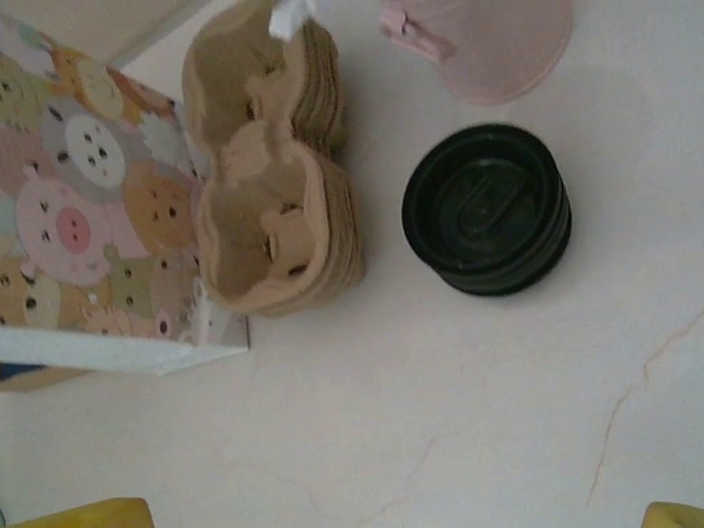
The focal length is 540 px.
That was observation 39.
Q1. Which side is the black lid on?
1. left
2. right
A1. 2

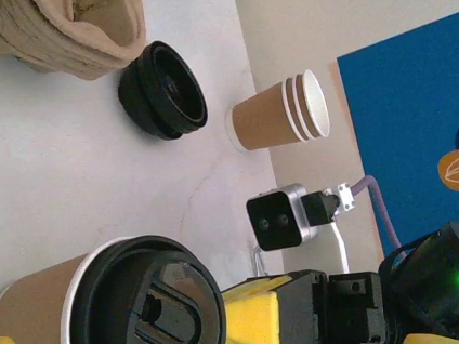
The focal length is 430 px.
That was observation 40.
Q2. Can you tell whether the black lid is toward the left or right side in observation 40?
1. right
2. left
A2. 2

